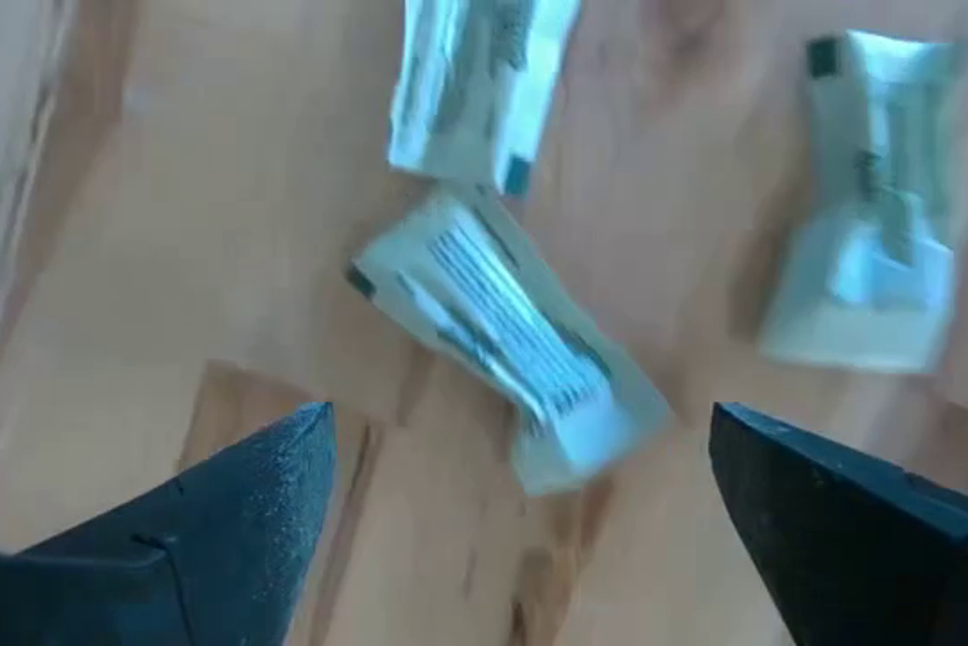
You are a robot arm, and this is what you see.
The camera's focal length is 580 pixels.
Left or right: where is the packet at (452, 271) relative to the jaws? Left.
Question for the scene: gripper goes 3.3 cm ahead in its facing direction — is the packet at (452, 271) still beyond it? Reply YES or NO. NO.
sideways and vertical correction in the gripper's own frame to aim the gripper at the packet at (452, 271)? 1.4 cm left and 2.6 cm up.
